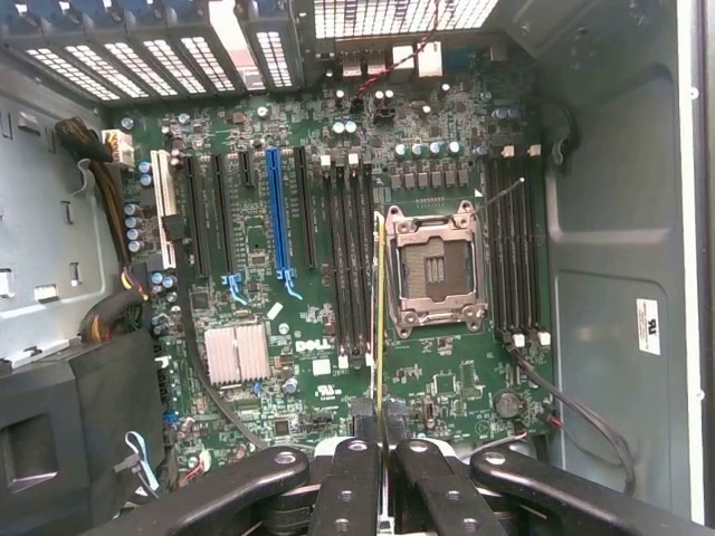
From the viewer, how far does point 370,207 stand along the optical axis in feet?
1.12

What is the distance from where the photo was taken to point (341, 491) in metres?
0.09

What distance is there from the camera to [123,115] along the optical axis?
1.073ft

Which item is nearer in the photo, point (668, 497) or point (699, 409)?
point (699, 409)

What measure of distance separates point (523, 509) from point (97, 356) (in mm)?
238

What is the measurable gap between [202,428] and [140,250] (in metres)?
0.15

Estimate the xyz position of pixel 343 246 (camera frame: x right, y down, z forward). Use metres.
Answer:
(-0.010, -0.021, 0.341)

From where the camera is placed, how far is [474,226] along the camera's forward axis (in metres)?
0.34

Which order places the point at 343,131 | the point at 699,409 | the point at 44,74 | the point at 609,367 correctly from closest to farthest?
the point at 699,409 → the point at 44,74 → the point at 609,367 → the point at 343,131

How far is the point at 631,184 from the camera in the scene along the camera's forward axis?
25.3 centimetres

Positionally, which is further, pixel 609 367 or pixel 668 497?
pixel 609 367

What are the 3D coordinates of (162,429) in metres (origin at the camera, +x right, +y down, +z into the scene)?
(-0.148, 0.119, 0.333)

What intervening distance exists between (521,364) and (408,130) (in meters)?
0.20

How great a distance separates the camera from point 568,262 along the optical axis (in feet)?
1.08

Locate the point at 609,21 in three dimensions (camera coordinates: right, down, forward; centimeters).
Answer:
(13.7, -13.6, 23.6)

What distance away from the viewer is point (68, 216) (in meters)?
0.27

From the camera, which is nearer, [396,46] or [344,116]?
[396,46]

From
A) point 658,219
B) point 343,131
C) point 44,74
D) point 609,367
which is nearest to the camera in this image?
point 658,219

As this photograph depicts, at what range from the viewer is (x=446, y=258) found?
344 mm

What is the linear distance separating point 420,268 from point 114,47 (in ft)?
0.80

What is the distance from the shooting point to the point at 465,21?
291 millimetres

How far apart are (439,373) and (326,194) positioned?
16.8cm

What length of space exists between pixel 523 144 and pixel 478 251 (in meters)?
0.09
